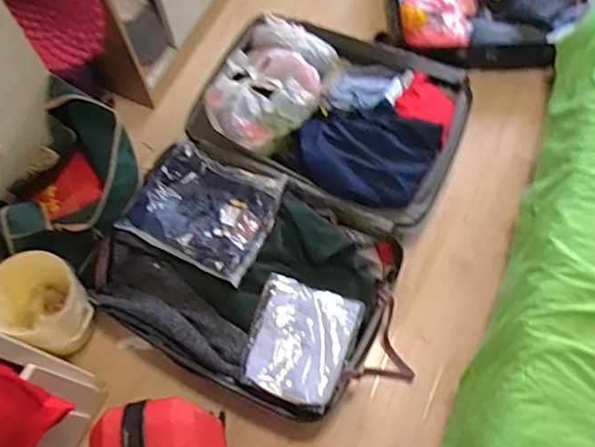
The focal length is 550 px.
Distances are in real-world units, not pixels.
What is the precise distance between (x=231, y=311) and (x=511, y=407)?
719 mm

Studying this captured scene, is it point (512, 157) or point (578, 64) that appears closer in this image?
point (578, 64)

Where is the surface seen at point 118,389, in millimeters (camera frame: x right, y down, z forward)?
(-502, 465, 1547)

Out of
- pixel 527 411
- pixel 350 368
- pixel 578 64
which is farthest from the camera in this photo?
pixel 578 64

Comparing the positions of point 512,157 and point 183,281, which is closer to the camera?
point 183,281

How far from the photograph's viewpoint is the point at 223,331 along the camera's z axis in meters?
1.45

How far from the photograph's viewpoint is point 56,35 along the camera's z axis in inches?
60.10

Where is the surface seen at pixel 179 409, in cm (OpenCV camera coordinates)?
(-22.1, 34.7, 102.5)

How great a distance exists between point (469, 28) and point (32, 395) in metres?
1.65

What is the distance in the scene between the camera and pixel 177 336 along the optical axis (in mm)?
1379

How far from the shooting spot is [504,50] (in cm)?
182.3

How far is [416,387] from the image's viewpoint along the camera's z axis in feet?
4.92

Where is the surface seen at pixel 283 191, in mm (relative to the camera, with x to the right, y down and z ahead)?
(-40, -89, 1546)

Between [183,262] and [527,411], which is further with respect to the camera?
[183,262]

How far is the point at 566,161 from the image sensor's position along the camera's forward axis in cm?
133.2

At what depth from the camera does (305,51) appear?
1696mm

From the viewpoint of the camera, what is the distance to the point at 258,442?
145.6 cm

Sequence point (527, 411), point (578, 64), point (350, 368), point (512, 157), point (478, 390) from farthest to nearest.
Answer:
point (512, 157)
point (578, 64)
point (350, 368)
point (478, 390)
point (527, 411)

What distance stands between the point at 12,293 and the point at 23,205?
237 mm

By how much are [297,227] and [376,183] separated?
0.26m

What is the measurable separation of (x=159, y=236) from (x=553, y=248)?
981 mm

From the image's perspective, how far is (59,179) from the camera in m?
1.55

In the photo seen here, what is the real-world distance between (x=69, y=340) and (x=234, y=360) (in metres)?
0.44
